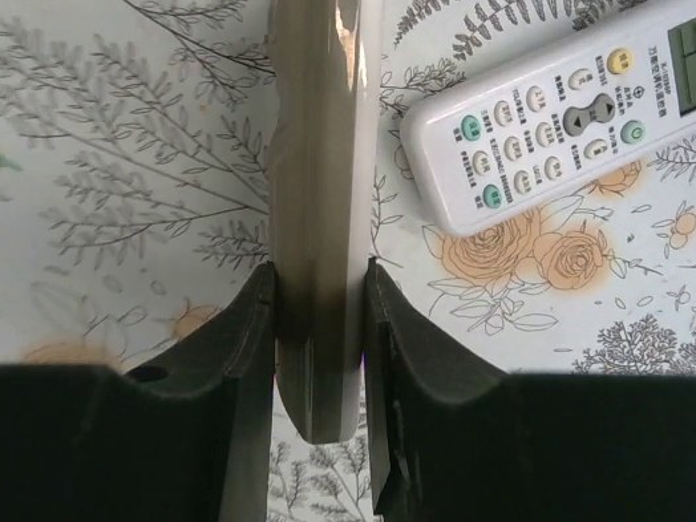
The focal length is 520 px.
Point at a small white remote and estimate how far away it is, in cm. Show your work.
Location: (512, 138)
Endpoints: (568, 37), (624, 164)
Size in pixels = sqrt((624 - 568)**2 + (164 - 37)**2) = 139 px
True size ~ 4.8 cm
Depth = focal length * true size / size in pixels = 520 * 4.8 / 139 = 18.0 cm
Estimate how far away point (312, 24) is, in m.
0.10
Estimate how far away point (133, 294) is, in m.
0.19
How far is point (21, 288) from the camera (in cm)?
18.0
